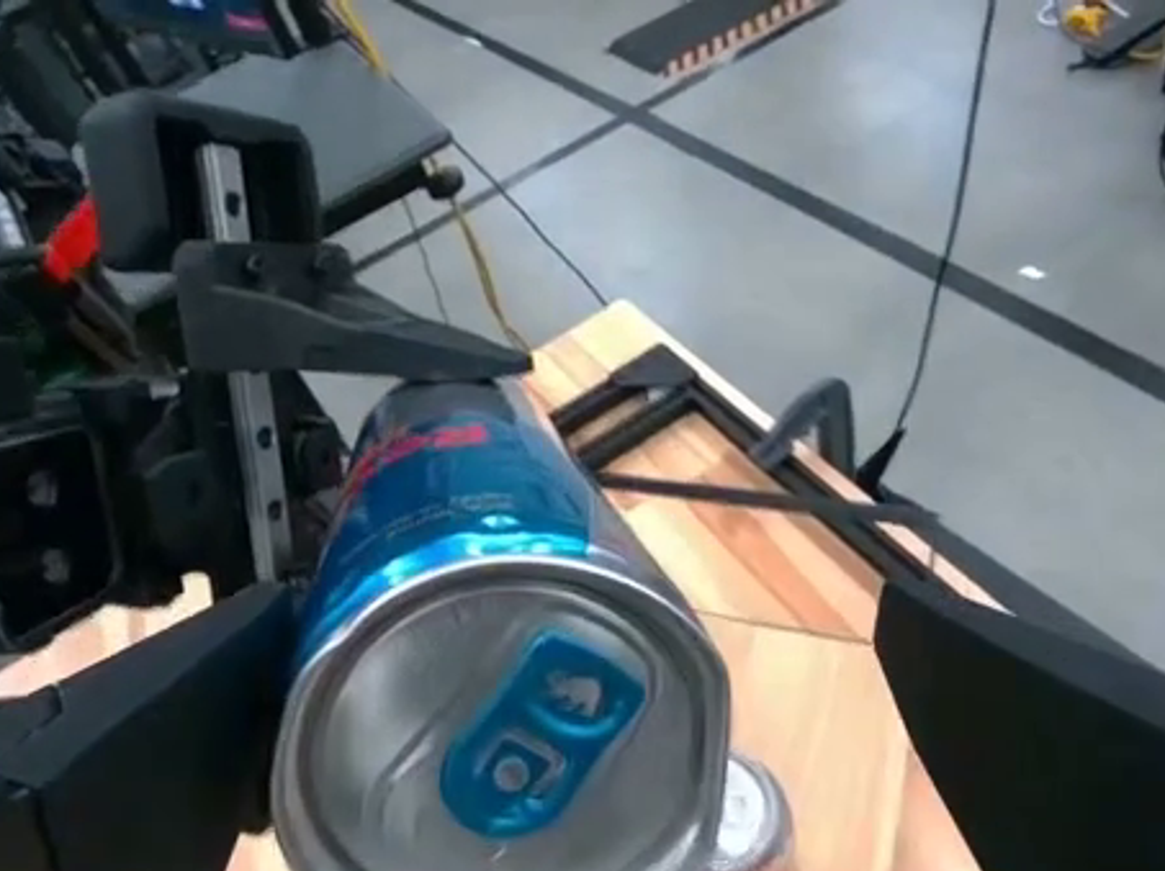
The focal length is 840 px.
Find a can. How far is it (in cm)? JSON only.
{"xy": [502, 741], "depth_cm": 8.8}
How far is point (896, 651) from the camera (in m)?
0.104
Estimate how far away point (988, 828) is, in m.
0.086
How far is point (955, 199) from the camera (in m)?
2.085
